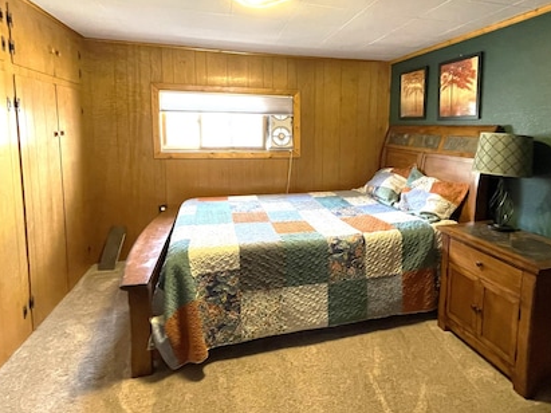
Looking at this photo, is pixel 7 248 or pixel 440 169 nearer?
pixel 7 248

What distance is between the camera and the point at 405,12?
7.65ft

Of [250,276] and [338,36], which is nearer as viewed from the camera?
[250,276]

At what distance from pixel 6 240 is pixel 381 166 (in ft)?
11.7

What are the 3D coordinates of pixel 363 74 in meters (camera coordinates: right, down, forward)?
(1.11, -1.64, 4.15)

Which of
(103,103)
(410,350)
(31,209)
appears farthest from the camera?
(103,103)

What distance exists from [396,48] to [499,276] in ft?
8.39

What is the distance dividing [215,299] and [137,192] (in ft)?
7.06

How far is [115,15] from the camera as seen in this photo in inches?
113

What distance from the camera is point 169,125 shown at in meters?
4.11

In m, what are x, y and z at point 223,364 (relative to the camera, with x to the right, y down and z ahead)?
(-0.29, 0.95, 2.37)

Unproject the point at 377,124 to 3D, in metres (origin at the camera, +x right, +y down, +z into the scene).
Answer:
(1.31, -1.05, 4.30)

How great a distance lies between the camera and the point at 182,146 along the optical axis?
164 inches

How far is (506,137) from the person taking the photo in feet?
6.90

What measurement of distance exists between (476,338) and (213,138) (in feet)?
10.6

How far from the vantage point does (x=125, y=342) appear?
2.67 meters

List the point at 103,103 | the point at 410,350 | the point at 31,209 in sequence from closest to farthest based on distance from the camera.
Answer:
the point at 410,350, the point at 31,209, the point at 103,103

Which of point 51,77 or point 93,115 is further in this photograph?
point 93,115

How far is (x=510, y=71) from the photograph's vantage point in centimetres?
239

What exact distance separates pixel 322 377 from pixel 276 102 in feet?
9.89

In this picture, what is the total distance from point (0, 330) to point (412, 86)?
12.8 feet

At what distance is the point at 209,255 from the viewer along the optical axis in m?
2.34

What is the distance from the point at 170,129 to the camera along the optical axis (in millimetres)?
4122
